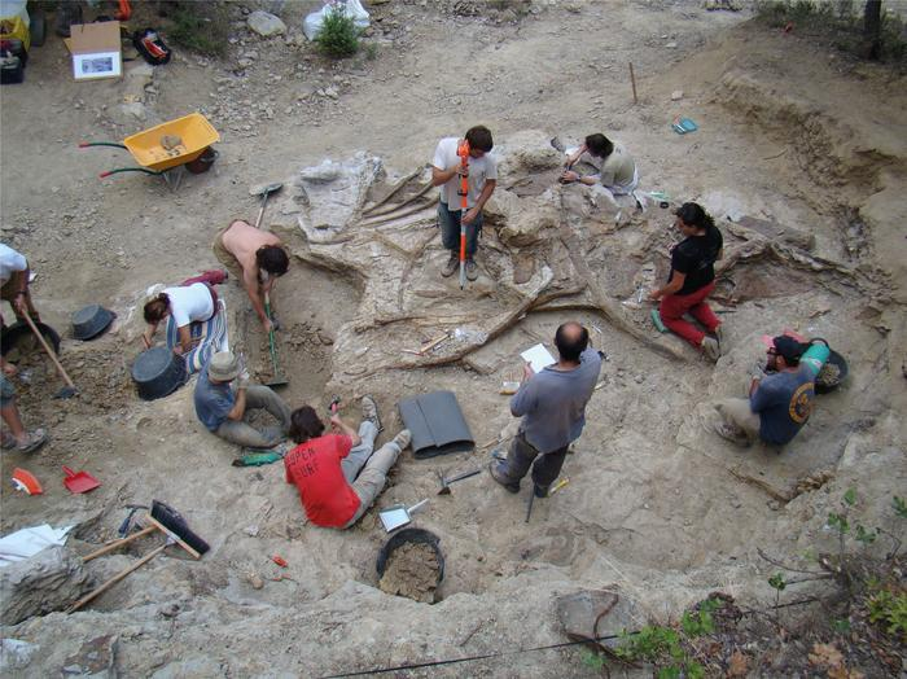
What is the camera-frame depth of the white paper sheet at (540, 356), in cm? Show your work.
Edges: (526, 363), (550, 350)
Actual span parallel to the image plane ≈ 24.4 cm
Apparent span = √((550 − 526)² + (363 − 350)²) = 27 px
Focal length ≈ 610 px
Depth = focal length × actual span ÷ apparent span = 610 × 24.4 ÷ 27 = 551.3 cm
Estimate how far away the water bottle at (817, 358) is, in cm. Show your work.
Edges: (826, 340), (807, 368)
Actual span parallel to the image plane ≈ 24.8 cm
Apparent span = √((826 − 807)² + (368 − 340)²) = 34 px
Depth = focal length × actual span ÷ apparent span = 610 × 24.8 ÷ 34 = 444.9 cm
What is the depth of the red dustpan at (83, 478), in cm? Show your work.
Edges: (63, 478), (99, 486)
Actual span parallel to the image plane ≈ 27.3 cm
Apparent span = √((99 − 63)² + (486 − 478)²) = 37 px
Depth = focal length × actual span ÷ apparent span = 610 × 27.3 ÷ 37 = 450.1 cm
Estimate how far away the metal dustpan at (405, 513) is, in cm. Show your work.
Edges: (380, 521), (429, 500)
Actual span parallel to the image plane ≈ 38.8 cm
Apparent span = √((429 − 380)² + (521 − 500)²) = 53 px
Depth = focal length × actual span ÷ apparent span = 610 × 38.8 ÷ 53 = 446.6 cm
